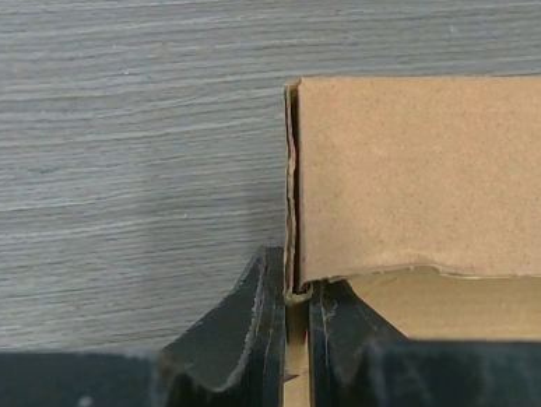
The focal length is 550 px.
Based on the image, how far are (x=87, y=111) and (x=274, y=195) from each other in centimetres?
8.1

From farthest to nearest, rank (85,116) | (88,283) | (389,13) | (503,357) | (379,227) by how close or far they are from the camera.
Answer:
(389,13) → (85,116) → (88,283) → (379,227) → (503,357)

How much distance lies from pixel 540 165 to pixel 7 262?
17.6 centimetres

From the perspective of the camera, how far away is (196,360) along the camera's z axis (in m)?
0.078

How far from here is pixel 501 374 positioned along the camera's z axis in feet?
0.107

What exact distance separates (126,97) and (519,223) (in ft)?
0.545

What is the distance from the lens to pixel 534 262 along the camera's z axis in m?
0.101

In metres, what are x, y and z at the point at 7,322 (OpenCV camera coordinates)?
(-0.089, 0.040, 0.193)

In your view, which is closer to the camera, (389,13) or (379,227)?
(379,227)

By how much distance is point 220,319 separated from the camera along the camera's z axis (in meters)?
0.097

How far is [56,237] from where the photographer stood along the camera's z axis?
0.203 m

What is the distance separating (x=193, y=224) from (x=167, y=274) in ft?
0.068

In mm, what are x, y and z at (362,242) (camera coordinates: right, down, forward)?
(18, 7, 104)

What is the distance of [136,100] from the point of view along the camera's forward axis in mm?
223

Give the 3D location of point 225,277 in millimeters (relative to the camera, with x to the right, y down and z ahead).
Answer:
(-16, 27, 201)

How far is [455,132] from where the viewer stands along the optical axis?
0.371 ft

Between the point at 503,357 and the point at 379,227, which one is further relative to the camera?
the point at 379,227

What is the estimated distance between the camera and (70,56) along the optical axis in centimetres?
22.8

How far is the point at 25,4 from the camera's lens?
0.235 meters

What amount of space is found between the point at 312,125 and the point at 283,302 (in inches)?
1.48

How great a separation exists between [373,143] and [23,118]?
0.158m

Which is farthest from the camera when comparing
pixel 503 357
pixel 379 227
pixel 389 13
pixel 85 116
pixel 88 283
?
pixel 389 13

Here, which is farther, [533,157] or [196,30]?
[196,30]
